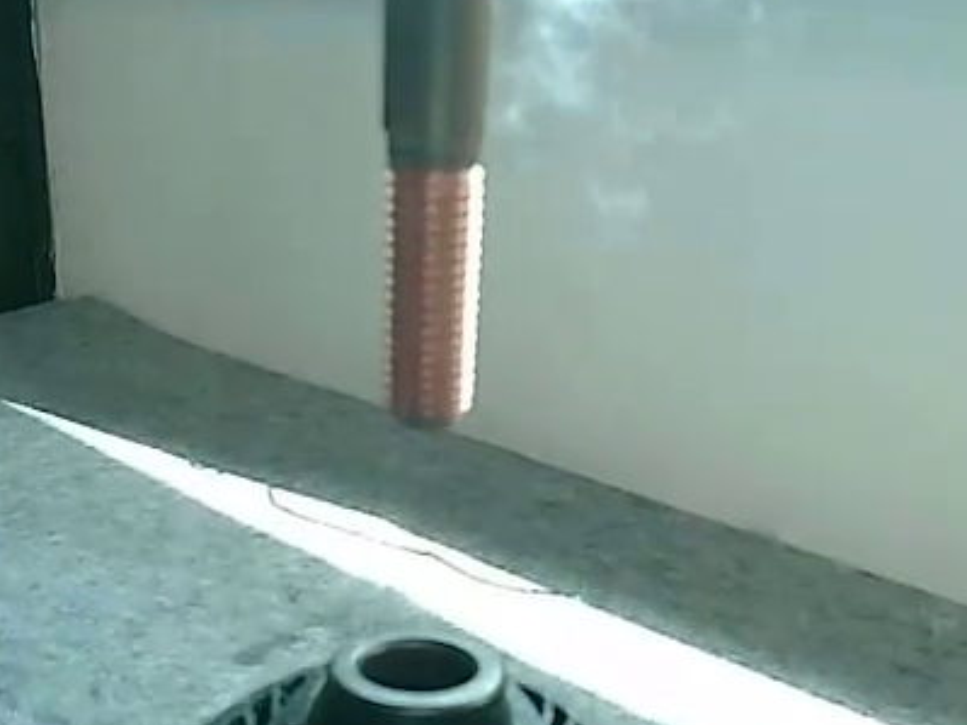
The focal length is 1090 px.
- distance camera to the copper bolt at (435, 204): 10.4 centimeters
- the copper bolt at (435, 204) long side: 2.5 centimeters
